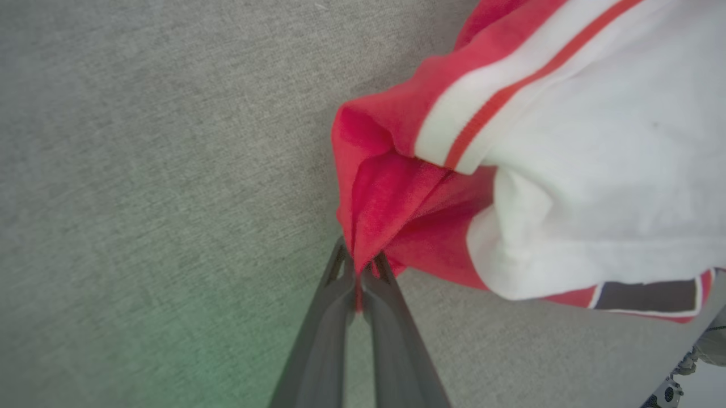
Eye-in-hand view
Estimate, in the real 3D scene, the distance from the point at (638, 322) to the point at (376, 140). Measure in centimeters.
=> That's roughly 17.8 centimeters.
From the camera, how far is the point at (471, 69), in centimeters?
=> It's roughly 7.0 centimeters from the lens.
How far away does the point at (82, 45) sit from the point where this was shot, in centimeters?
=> Roughly 9.5 centimeters.
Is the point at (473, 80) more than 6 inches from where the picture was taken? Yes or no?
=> No
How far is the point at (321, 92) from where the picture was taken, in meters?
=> About 0.108 meters.
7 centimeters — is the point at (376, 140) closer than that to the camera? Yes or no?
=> No
